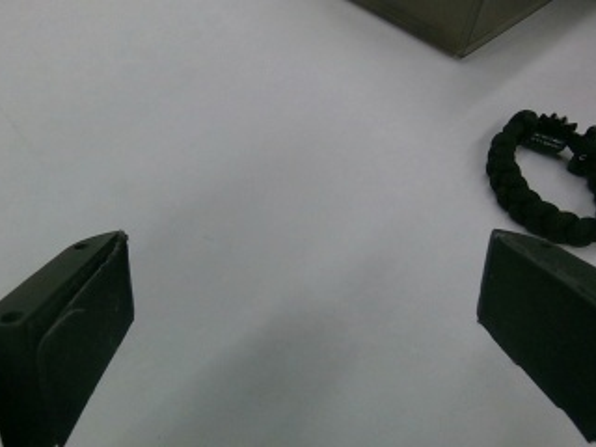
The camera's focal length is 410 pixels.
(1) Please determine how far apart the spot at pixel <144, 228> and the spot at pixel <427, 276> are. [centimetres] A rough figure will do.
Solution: 11
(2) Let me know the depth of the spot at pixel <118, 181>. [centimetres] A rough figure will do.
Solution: 18
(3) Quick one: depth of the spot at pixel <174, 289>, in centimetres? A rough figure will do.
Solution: 15
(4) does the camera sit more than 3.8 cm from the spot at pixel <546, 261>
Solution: Yes
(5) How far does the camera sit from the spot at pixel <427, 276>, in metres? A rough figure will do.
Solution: 0.15
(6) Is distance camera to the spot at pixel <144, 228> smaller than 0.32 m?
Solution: Yes
